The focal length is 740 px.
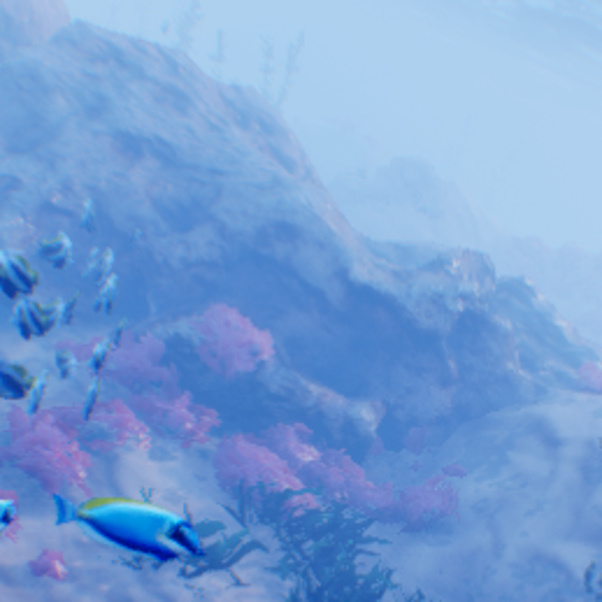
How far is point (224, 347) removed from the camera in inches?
531

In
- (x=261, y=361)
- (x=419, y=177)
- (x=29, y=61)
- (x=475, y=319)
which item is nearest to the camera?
(x=261, y=361)

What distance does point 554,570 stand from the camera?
1127cm

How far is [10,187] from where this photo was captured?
15639mm

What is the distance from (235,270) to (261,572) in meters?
7.13

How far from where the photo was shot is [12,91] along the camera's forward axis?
56.6 feet

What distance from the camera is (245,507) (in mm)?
11654

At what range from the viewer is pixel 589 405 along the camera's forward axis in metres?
13.9

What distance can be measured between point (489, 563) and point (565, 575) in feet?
4.36

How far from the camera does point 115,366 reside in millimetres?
13904

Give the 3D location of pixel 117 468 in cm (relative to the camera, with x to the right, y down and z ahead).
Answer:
(-270, 260, 1164)

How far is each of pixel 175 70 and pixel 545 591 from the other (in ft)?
46.0

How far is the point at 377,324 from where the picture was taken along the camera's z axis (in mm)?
15322

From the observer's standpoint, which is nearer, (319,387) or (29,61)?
(319,387)

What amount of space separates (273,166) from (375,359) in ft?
16.5

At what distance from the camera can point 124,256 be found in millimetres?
15648

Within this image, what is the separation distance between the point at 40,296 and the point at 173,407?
11.4ft

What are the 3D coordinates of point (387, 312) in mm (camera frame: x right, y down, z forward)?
(1772, 303, 15084)

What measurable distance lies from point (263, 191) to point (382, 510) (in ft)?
23.0

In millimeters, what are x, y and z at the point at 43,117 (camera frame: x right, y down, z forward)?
(-4860, -3336, 17121)

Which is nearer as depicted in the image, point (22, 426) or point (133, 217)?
point (22, 426)

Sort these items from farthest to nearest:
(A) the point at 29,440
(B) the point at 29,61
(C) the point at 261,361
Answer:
(B) the point at 29,61
(C) the point at 261,361
(A) the point at 29,440

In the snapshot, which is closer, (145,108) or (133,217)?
(133,217)
